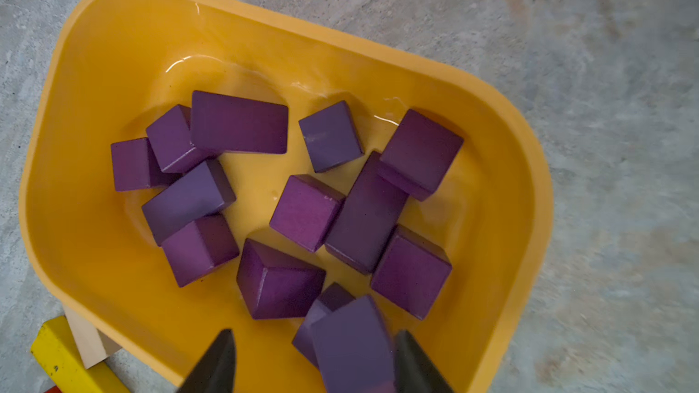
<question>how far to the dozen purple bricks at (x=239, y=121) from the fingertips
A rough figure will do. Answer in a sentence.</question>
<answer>The separation between the fingertips and the dozen purple bricks at (x=239, y=121) measures 11 cm.</answer>
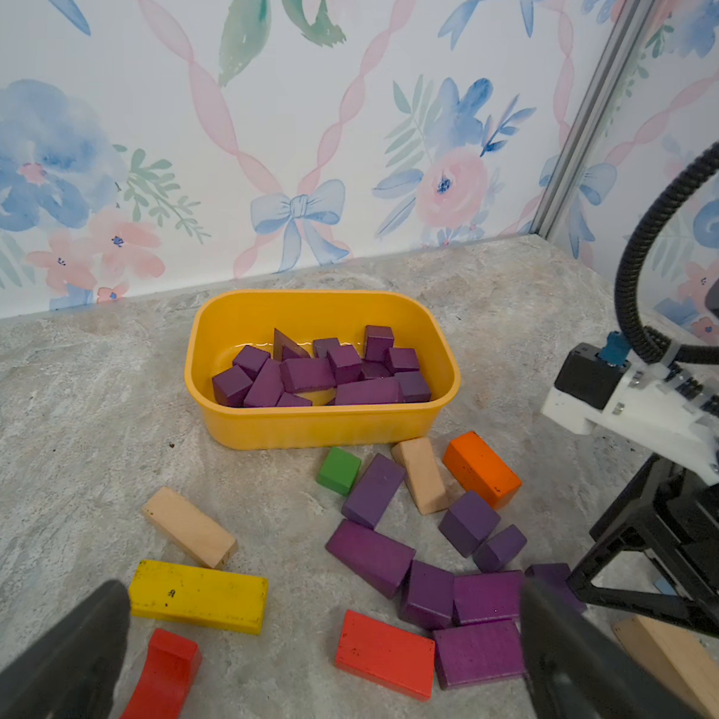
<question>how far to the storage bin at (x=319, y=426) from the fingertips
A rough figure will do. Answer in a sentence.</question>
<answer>The separation between the fingertips and the storage bin at (x=319, y=426) measures 25 cm.</answer>
